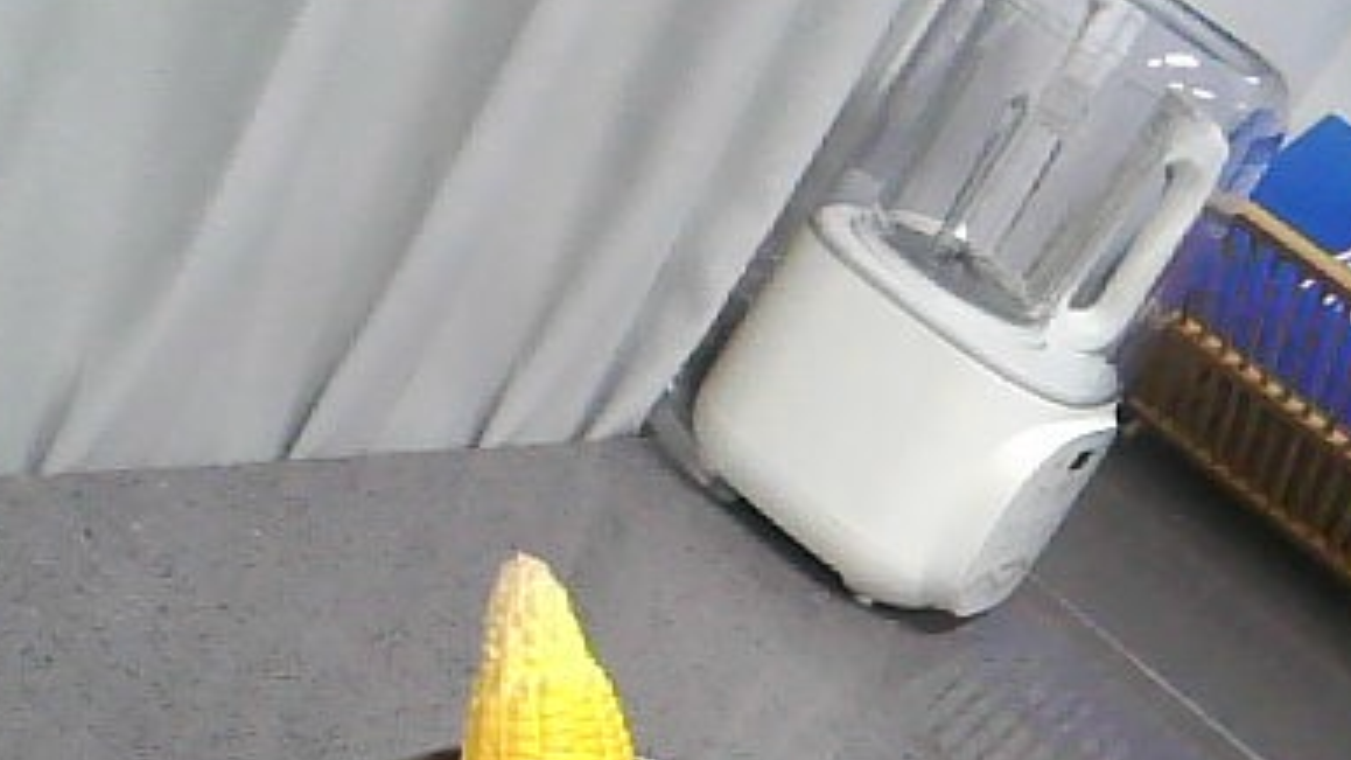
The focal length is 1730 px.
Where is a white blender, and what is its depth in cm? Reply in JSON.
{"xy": [911, 401], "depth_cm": 93.3}
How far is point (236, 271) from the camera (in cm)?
69.5
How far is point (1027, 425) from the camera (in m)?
0.932
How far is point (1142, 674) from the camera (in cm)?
115.3
